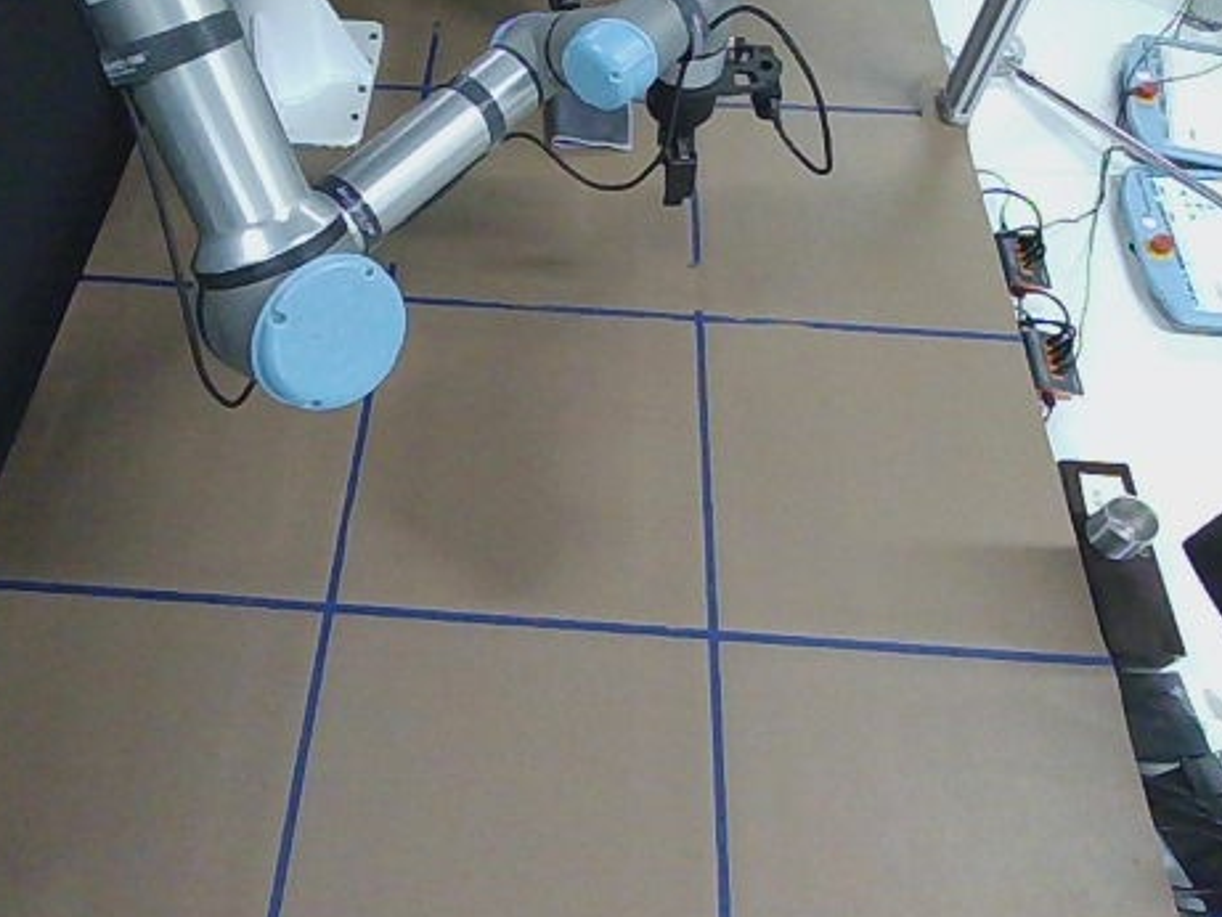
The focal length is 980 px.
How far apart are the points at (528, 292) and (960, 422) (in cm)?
54.1
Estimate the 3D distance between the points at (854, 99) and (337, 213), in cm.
103.1
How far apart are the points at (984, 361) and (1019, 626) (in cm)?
33.2
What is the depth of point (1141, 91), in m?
1.59
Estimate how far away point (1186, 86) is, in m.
1.80
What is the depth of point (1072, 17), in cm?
175.6
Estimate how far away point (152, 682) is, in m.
0.98
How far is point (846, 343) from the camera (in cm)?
121.7
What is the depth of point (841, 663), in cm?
98.9
